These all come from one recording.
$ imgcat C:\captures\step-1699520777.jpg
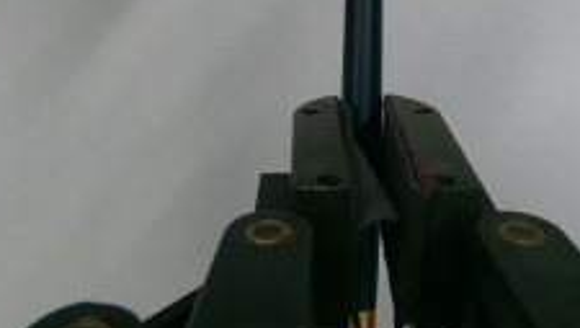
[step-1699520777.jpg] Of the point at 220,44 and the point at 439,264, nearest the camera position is the point at 439,264.
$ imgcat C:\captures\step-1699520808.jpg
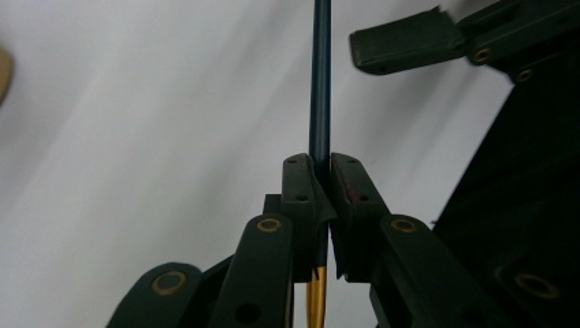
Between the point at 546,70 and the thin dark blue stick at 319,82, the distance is 10 cm.
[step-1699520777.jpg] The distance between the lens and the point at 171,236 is 17 cm.
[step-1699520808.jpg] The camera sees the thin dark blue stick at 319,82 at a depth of 9 cm.
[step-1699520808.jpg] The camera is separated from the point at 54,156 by 17 cm.
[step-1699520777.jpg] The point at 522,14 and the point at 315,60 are 6 cm apart.
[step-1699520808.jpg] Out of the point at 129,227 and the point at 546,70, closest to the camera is the point at 546,70.
